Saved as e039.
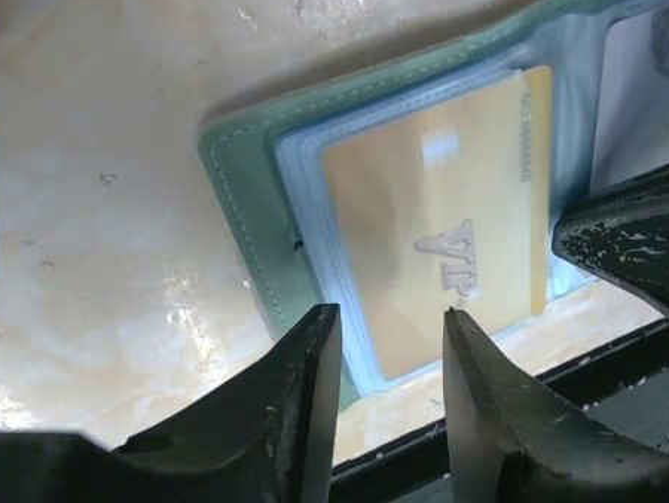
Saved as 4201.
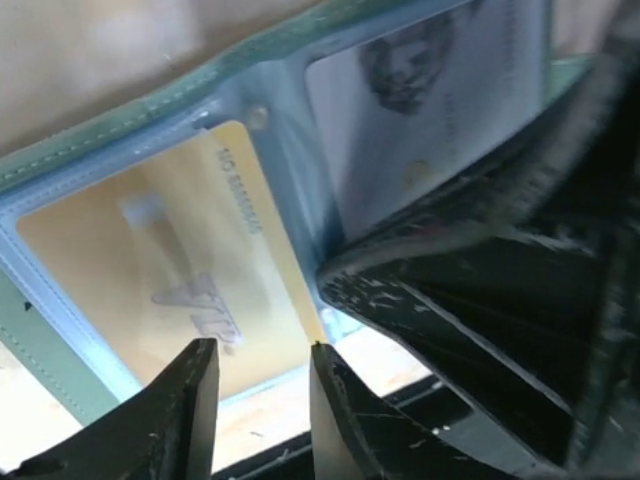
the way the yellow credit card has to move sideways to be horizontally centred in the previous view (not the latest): left.
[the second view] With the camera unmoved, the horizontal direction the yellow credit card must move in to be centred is right.
